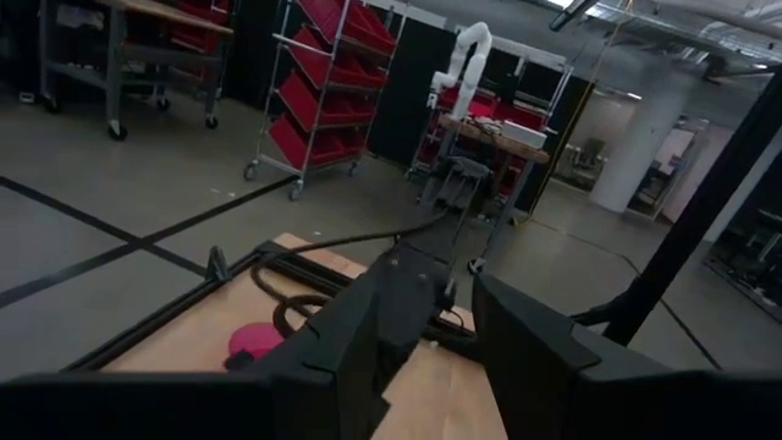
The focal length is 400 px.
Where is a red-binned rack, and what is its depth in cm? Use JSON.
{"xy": [340, 48], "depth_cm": 275.1}
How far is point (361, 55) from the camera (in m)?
3.129
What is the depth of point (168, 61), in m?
3.153
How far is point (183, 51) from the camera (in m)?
3.343
